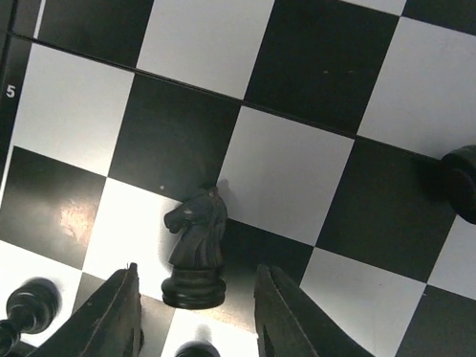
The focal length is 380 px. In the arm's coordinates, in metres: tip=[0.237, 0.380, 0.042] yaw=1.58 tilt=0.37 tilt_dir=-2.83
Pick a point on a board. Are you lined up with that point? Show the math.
Board: at (299, 69)
Going straight down, the gripper lands at: (197, 285)
Offset right in the image ≈ 0.027 m
Offset up in the image ≈ 0.055 m
Image right, in the arm's axes = (cos(yaw), sin(yaw)) = (cos(1.58), sin(1.58)) = (-0.009, 1.000)
Image up, in the arm's axes = (-sin(yaw), cos(yaw)) = (-1.000, -0.009)
Move = offset right × image right + offset up × image up = 0.027 × (-0.009, 1.000) + 0.055 × (-1.000, -0.009) = (-0.055, 0.027) m
New position = tip + move = (0.237, 0.380) + (-0.055, 0.027) = (0.182, 0.407) m
Distance to move = √((-0.055)² + 0.027²) = 0.061 m
Lined up (within 0.02 m)? 0.061 ≥ 0.02, so no
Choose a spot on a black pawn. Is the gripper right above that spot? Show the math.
Black pawn: at (32, 307)
Going straight down, the gripper lands at: (197, 285)
Offset right in the image ≈ -0.052 m
Offset up in the image ≈ -0.015 m
Image right, in the arm's axes = (cos(yaw), sin(yaw)) = (cos(1.58), sin(1.58)) = (-0.009, 1.000)
Image up, in the arm's axes = (-sin(yaw), cos(yaw)) = (-1.000, -0.009)
Move = offset right × image right + offset up × image up = -0.052 × (-0.009, 1.000) + (-0.015) × (-1.000, -0.009) = (0.015, -0.052) m
New position = tip + move = (0.237, 0.380) + (0.015, -0.052) = (0.252, 0.328) m
Distance to move = √(0.015² + (-0.052)²) = 0.054 m
Lined up (within 0.02 m)? 0.054 ≥ 0.02, so no
